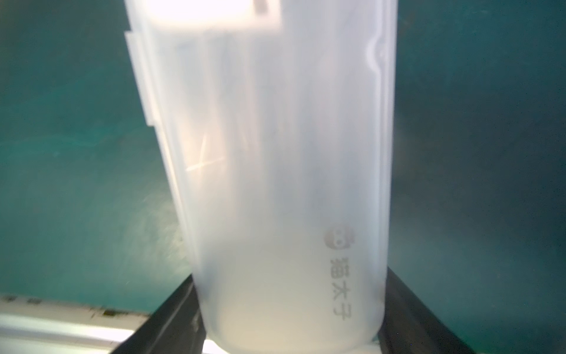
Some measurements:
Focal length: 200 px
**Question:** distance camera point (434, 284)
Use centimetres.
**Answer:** It's 17.0 centimetres away.

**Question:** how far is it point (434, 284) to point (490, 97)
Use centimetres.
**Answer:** The distance is about 15.4 centimetres.

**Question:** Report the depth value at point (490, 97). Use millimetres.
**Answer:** 165 millimetres.

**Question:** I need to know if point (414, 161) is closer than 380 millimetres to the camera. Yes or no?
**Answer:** yes

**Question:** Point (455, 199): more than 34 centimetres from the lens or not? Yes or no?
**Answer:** no

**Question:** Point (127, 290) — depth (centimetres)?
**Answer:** It's about 16.7 centimetres away.

